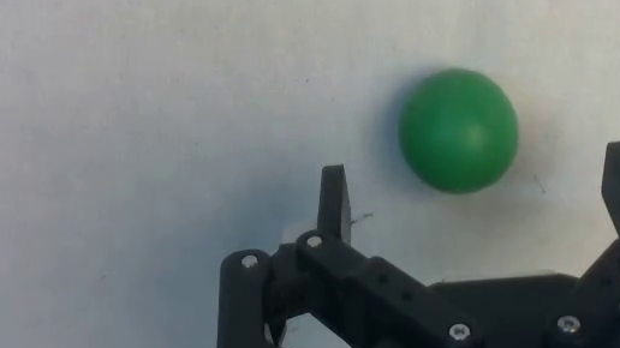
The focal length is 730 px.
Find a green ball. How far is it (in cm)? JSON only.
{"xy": [458, 129], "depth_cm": 24.9}
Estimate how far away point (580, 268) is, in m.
0.330
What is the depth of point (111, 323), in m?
0.352
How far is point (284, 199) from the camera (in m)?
0.310
